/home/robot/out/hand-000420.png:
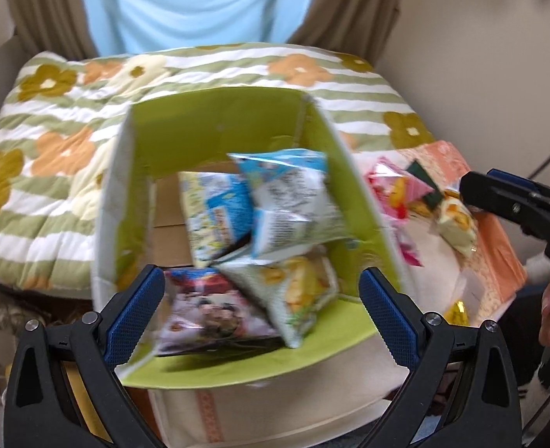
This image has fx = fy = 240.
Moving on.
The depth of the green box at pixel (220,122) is 261 millimetres.
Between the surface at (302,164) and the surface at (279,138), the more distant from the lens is the surface at (279,138).
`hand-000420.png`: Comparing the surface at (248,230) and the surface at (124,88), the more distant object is the surface at (124,88).
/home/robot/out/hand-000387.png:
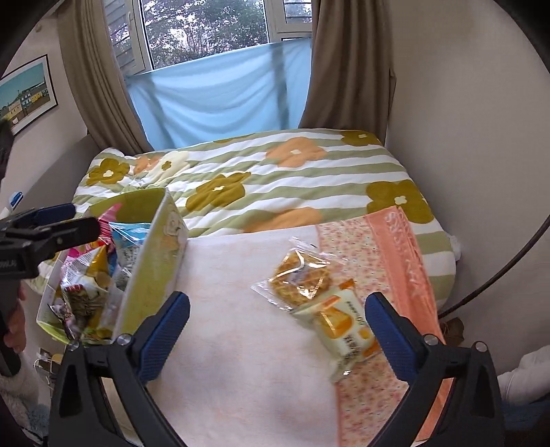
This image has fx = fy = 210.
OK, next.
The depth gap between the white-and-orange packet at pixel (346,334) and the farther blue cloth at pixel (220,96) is 788 millimetres.
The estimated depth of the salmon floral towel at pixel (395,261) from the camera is 264 millimetres.
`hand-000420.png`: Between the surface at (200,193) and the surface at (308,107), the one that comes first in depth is the surface at (200,193).
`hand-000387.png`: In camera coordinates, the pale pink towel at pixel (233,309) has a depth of 252 millimetres.
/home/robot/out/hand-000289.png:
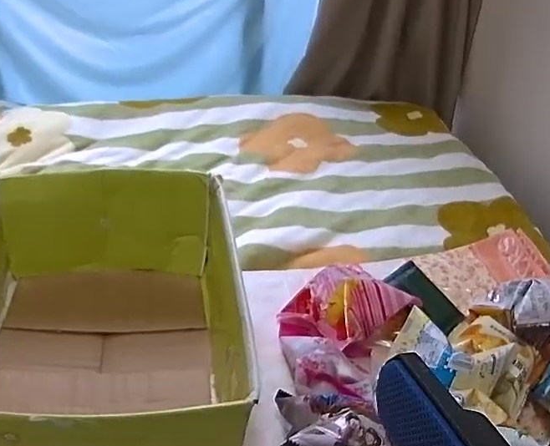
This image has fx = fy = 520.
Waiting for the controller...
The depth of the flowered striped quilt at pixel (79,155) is 1008 millimetres.
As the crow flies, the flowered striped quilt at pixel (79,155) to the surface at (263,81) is 622 millimetres.
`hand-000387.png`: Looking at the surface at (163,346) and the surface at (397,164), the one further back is the surface at (397,164).
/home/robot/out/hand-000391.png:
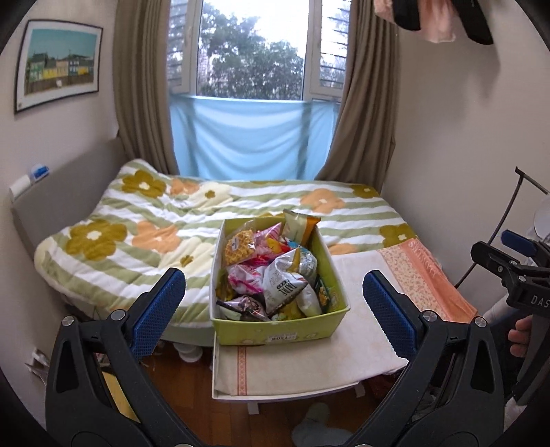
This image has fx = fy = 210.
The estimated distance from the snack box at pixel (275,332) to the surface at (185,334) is 436 millimetres.
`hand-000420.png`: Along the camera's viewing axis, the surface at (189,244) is 253 millimetres out.
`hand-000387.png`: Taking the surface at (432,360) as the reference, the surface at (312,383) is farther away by 135 millimetres.
